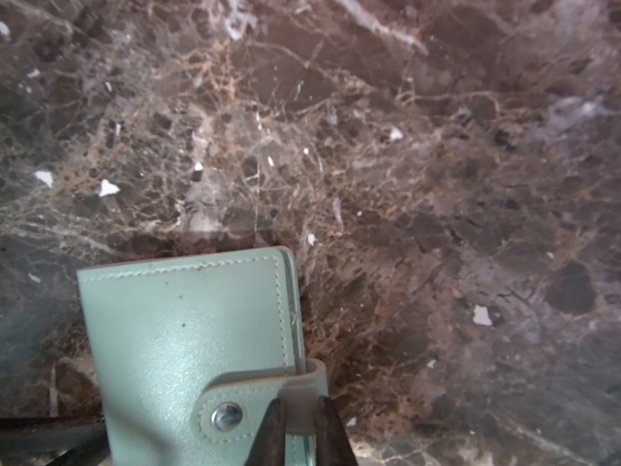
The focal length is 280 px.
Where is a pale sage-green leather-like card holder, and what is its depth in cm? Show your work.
Pixel: (193, 323)
Endpoints: (101, 391), (303, 352)
Apparent size = sqrt((303 - 101)^2 + (391 - 352)^2) = 206 px
True size ≈ 7.4 cm
Depth = focal length * true size / apparent size = 280 * 7.4 / 206 = 10.1 cm
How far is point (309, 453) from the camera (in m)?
0.10
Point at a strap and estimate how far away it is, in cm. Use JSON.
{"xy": [300, 390], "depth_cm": 9.2}
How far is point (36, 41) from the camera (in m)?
0.11
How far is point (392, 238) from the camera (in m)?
0.10
